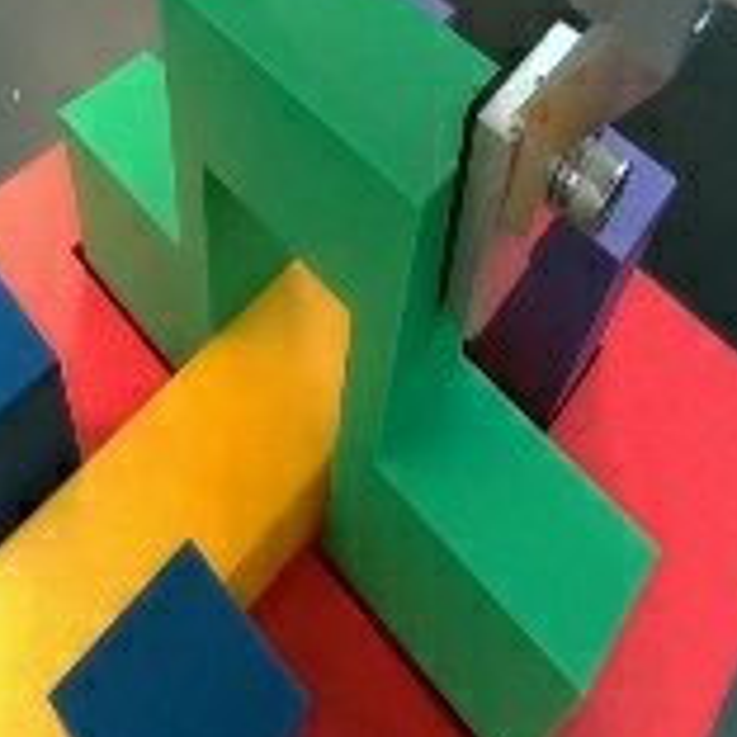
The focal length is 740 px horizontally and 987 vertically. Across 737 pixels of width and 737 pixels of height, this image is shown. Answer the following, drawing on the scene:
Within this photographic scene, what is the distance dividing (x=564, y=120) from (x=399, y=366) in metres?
0.045

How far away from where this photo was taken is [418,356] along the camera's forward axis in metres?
0.139

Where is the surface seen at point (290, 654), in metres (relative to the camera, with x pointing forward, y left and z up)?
(0.180, 0.019, -0.051)

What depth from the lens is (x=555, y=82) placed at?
10.3cm

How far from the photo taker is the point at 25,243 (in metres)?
0.219

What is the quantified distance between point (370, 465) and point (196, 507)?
0.040 m

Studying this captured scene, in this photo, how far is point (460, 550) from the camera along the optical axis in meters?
0.145

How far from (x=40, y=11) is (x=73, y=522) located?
10.47 inches

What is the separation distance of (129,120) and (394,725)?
0.132m

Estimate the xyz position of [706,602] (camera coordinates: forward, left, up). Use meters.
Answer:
(0.201, -0.087, -0.045)

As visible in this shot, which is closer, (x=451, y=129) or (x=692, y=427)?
(x=451, y=129)

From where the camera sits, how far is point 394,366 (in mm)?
132

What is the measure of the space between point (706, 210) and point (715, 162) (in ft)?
0.049

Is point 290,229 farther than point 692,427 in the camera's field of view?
No

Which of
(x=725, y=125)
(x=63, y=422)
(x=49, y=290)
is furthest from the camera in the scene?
(x=725, y=125)

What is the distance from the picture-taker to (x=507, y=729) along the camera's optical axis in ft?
0.530

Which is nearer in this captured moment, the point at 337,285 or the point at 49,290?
the point at 337,285

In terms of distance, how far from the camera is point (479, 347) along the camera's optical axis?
219 millimetres

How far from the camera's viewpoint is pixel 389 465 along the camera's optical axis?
0.151m

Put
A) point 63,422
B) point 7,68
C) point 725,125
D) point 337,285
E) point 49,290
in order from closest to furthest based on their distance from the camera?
point 337,285
point 63,422
point 49,290
point 725,125
point 7,68

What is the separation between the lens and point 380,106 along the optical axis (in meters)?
0.117

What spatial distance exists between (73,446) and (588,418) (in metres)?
0.143

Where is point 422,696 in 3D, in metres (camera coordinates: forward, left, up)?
(0.180, -0.013, -0.058)
